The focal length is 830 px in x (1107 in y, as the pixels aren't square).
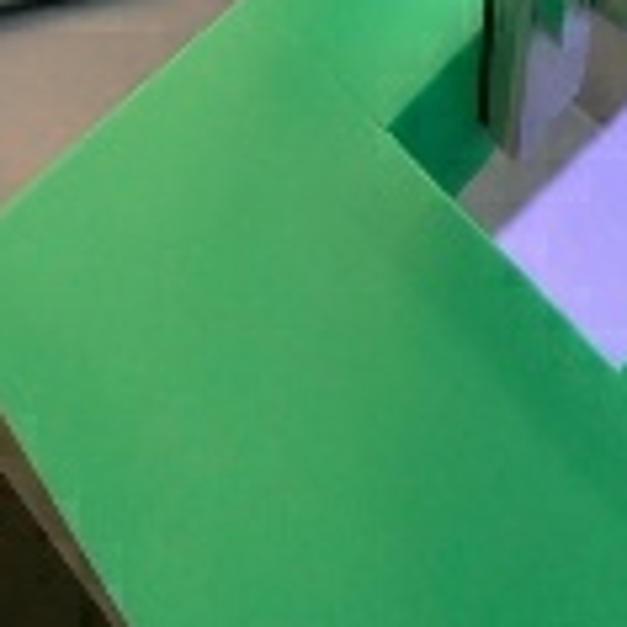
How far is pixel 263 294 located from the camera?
4.25 inches

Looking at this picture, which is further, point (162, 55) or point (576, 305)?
point (162, 55)

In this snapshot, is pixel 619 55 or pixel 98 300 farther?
pixel 619 55

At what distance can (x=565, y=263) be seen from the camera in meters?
0.302

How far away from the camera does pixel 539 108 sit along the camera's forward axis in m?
0.128

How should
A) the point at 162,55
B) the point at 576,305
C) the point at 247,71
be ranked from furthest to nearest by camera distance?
1. the point at 162,55
2. the point at 576,305
3. the point at 247,71

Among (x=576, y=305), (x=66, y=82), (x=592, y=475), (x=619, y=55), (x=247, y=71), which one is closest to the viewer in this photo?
(x=592, y=475)

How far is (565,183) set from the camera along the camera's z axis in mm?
338

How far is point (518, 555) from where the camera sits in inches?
3.64

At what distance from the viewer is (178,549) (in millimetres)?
97

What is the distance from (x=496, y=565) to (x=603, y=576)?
0.038ft

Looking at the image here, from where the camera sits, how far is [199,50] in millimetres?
125

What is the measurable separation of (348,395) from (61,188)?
4.7cm

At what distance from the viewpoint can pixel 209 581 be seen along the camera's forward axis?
96 millimetres

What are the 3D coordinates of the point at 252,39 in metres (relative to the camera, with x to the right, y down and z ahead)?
(-0.009, -0.031, 0.125)

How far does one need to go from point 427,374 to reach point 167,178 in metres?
0.042

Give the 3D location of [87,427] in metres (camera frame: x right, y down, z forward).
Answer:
(-0.027, 0.010, 0.104)

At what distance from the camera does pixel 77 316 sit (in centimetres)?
11.0

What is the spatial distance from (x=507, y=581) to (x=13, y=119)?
30.9 centimetres

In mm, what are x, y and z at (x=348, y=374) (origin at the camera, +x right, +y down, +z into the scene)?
(4, 5, 103)

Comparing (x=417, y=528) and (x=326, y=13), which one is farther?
(x=326, y=13)
